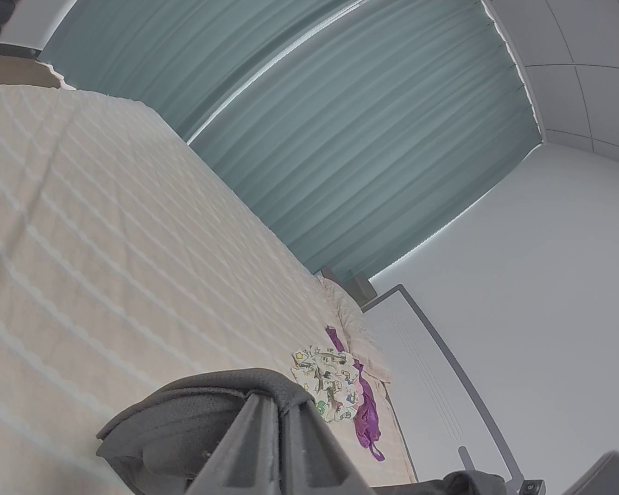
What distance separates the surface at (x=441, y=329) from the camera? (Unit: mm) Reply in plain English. The surface at (x=441, y=329) appears at a camera distance of 1336 millimetres.
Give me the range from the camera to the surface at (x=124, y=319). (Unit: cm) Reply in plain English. Relative to the camera, the surface at (x=124, y=319) sits at a depth of 31 centimetres.
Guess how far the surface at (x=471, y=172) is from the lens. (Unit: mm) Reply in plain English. In camera coordinates, the surface at (x=471, y=172) has a depth of 1830 millimetres.
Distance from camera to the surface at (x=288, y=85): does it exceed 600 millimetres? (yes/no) yes
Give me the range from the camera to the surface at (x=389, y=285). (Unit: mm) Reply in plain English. Relative to the camera, the surface at (x=389, y=285) sits at a depth of 1900 millimetres.
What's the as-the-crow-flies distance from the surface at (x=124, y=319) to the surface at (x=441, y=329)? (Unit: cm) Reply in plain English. The 3D distance between the surface at (x=124, y=319) and the surface at (x=441, y=329) comes to 156 centimetres.
